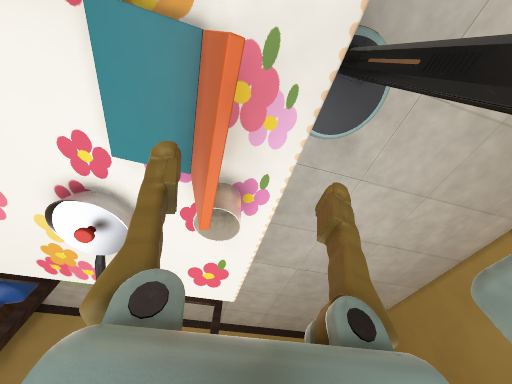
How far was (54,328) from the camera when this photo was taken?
7.232 ft

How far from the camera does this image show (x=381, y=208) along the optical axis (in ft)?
4.727

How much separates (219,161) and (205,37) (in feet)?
0.499

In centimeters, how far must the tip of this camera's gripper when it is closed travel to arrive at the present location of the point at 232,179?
27.2

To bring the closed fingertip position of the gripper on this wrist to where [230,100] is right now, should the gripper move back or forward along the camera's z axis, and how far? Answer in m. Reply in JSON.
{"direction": "forward", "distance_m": 0.033}

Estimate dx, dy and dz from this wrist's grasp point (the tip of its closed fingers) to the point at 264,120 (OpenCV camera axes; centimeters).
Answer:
(1.6, -11.7, 19.6)

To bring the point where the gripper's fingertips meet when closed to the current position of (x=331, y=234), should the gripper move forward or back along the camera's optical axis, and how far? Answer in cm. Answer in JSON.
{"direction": "back", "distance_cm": 2.6}

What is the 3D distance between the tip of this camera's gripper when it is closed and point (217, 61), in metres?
0.118

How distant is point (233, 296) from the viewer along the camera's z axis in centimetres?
70.2

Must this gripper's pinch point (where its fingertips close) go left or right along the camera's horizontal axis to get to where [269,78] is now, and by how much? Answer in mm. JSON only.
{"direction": "right", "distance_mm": 22}

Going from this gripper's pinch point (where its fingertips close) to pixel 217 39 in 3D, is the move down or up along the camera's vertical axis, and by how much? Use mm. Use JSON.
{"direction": "up", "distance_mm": 128}

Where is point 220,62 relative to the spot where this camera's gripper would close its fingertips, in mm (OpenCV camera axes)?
(-29, -101, 24)

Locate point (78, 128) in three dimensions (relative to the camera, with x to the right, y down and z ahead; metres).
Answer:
(-0.319, -0.114, 0.339)

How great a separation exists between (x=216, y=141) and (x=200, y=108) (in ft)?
0.321

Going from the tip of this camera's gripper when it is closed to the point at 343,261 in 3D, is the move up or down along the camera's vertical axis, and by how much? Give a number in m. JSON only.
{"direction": "down", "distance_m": 0.040}

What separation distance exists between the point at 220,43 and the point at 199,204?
18.1cm

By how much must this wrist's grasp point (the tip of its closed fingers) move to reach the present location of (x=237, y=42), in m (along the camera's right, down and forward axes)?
(-0.013, -0.105, 0.008)

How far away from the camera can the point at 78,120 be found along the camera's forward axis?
33.0 cm

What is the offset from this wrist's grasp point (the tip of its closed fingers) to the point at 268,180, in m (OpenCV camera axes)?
(0.027, -0.016, 0.269)

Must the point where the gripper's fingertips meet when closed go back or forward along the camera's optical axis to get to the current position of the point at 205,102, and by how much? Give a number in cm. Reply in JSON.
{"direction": "forward", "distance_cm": 8.6}
